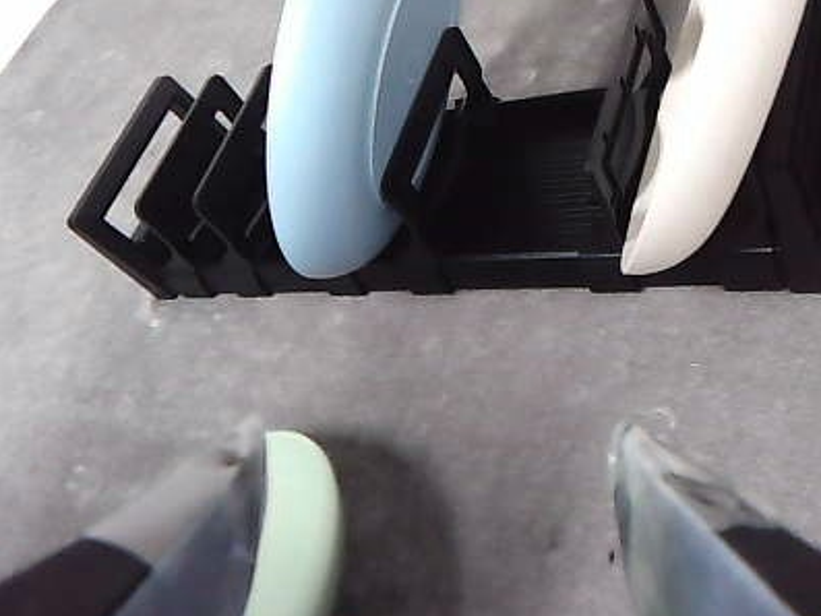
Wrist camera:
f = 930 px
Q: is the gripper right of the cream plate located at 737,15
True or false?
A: False.
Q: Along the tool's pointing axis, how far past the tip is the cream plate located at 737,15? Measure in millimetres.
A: Roughly 148 millimetres.
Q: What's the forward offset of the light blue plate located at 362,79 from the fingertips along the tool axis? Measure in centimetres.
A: Roughly 24.8 centimetres.
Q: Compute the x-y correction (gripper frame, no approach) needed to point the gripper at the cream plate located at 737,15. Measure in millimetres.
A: Right by 81 millimetres, then up by 46 millimetres.
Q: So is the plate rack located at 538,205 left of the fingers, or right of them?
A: Right.
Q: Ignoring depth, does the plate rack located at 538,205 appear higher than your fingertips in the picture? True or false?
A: True.
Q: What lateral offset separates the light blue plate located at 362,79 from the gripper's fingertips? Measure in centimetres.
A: Left by 3.0 centimetres.
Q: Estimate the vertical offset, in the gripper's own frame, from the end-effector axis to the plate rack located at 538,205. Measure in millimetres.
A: Down by 63 millimetres.
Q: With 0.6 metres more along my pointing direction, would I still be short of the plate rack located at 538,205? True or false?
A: False.
